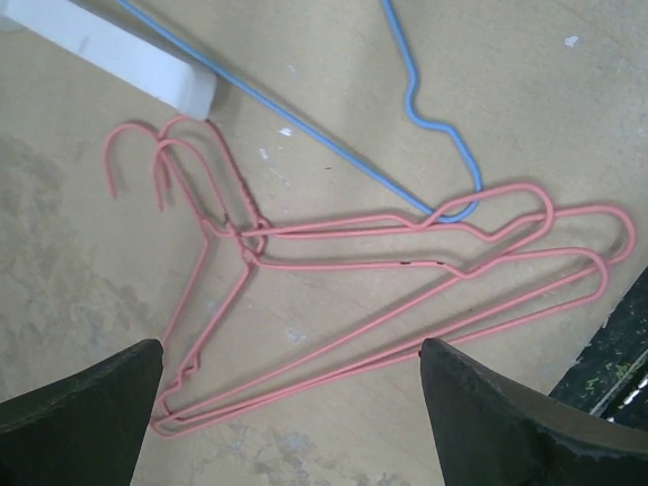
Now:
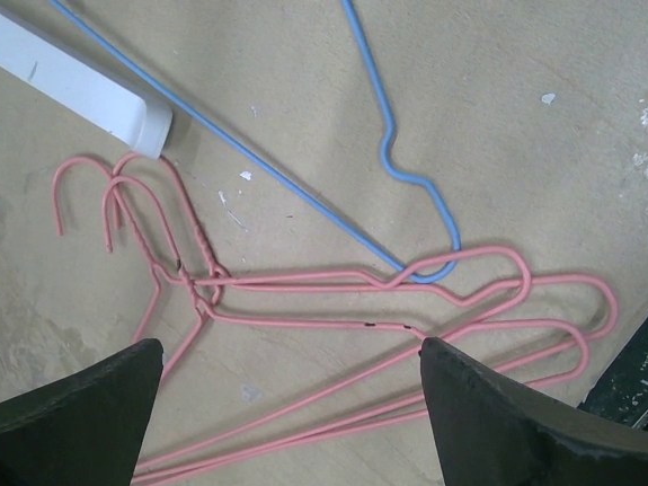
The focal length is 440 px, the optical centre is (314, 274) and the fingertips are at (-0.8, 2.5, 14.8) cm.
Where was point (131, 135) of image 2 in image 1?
[179, 100]
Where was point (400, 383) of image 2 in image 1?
[433, 318]
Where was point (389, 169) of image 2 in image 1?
[414, 119]
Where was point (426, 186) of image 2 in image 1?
[449, 132]
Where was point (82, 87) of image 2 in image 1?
[131, 56]
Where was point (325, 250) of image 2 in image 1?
[360, 198]
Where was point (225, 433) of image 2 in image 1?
[273, 372]
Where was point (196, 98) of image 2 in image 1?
[233, 63]
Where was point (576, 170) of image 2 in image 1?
[597, 109]
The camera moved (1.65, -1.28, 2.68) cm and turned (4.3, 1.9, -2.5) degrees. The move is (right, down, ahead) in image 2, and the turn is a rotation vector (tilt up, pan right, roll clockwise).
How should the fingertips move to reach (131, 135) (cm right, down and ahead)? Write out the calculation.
In image 1: (179, 100)
Lens distortion: small
Without the rotation = (179, 100) rotated by (-4.3, -1.9, 2.5) degrees = (174, 130)
Disparity in x = 174 - 131 = 43 px
Pixels from centre = 174 - 314 = -140 px
Depth = (focal length × move right - pixels from centre × move ahead) / disparity = (440 × 1.65 - (-140) × 2.68) / 43 = (726 - (-375.2)) / 43 = 1101.2 / 43 = 25.6 cm
Right of the camera ≈ -10.8 cm
Down from the camera ≈ -8.1 cm
Offset = (right, down, depth) - fingertips = (-10.8, -8.1, 25.6) - (-0.8, 2.5, 14.8) = (-10.0, -10.6, 10.8) cm
Would the fingertips close on that exact spot? no
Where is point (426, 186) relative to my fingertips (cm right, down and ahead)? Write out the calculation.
In image 1: (449, 132)
Lens distortion: small
Without the rotation = (449, 132) rotated by (-4.3, -1.9, 2.5) degrees = (436, 174)
Disparity in y = 174 - 186 = -12 px
Pixels from centre = 174 - 274 = -100 px
Depth = (focal length × move down - pixels from centre × move ahead) / disparity = (440 × (-1.28) - (-100) × 2.68) / (-12) = (-563.2 - (-268)) / (-12) = -295.2 / (-12) = 24.6 cm
Right of the camera = (x - centre x) × depth / focal length = (426 - 314) × 24.6 / 440 = 6.3 cm
Down from the camera = (y - centre y) × depth / focal length = (186 - 274) × 24.6 / 440 = -4.9 cm
Offset = (right, down, depth) - fingertips = (6.3, -4.9, 24.6) - (-0.8, 2.5, 14.8) = (7.1, -7.4, 9.8) cm
Would the fingertips close on that exact spot? no
